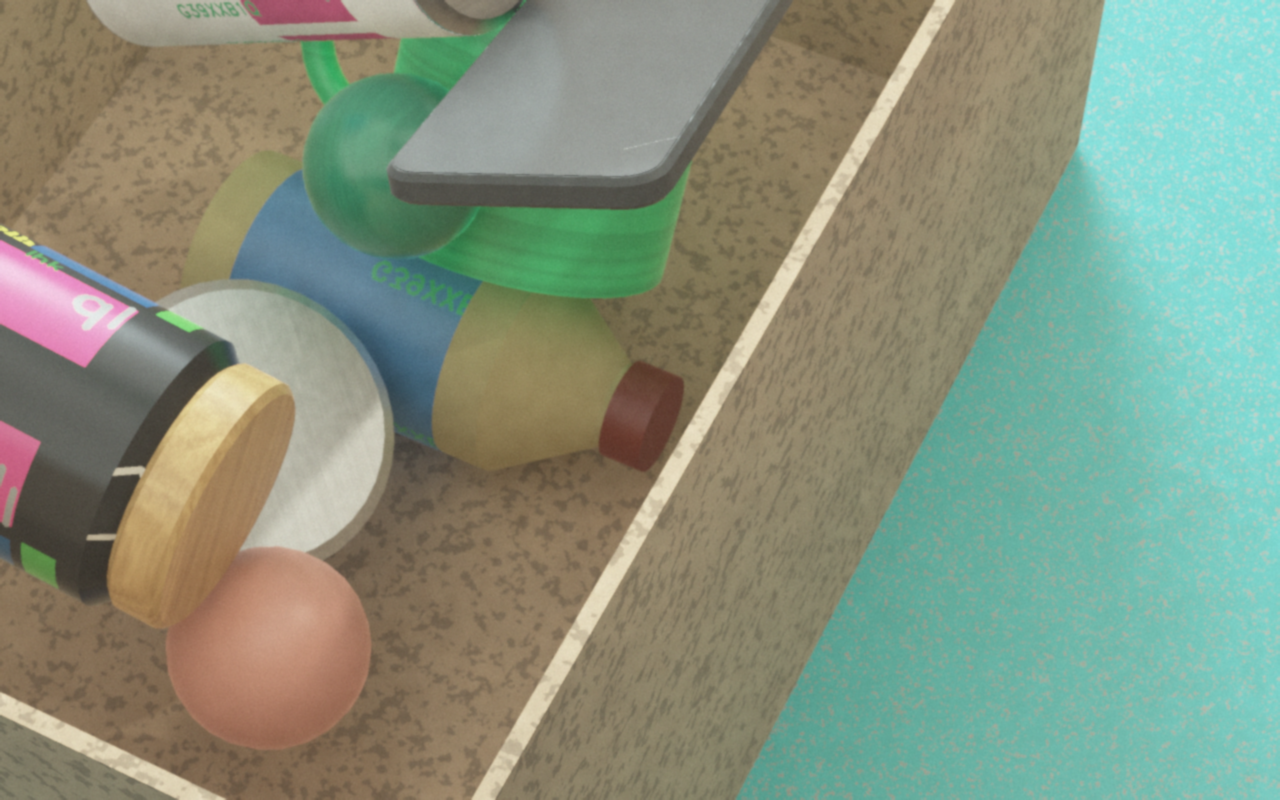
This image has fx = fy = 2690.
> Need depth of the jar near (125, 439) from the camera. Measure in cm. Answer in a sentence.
From the lens, the jar near (125, 439) is about 63.7 centimeters away.
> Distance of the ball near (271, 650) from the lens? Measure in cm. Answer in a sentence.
The ball near (271, 650) sits 68.6 centimeters from the camera.
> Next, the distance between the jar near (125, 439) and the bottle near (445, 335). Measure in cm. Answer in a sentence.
Measured point to point, the jar near (125, 439) and the bottle near (445, 335) are 15.0 centimeters apart.
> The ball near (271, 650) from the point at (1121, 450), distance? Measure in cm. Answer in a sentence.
The direct distance between the ball near (271, 650) and the point at (1121, 450) works out to 27.9 centimeters.
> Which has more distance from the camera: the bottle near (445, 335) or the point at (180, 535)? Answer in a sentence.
Between the point at (180, 535) and the bottle near (445, 335), the one lying at greater depth is the bottle near (445, 335).
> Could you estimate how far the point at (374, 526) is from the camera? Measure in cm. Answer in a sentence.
The point at (374, 526) sits 80.5 centimeters from the camera.
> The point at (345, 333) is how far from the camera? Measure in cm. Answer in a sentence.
Relative to the camera, the point at (345, 333) sits at a depth of 75.5 centimeters.
